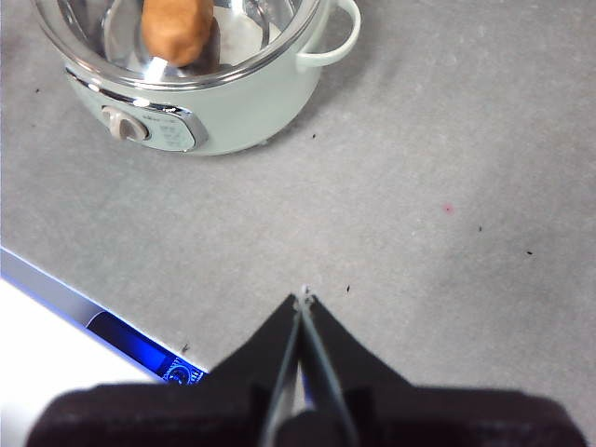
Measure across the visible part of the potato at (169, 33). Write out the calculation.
True size: about 5.9 cm
Edges: (142, 33), (209, 33)
Apparent size = 209 - 142 = 67 px
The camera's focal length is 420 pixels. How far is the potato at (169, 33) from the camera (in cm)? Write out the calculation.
Distance from the camera = focal length * true size / apparent size = 420 * 5.9 / 67 = 37.0 cm
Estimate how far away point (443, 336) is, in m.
0.403
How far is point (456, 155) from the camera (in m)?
0.450
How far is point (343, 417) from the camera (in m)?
0.073
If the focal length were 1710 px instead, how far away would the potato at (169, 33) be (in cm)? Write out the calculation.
Distance from the camera = focal length * true size / apparent size = 1710 * 5.9 / 67 = 150.6 cm
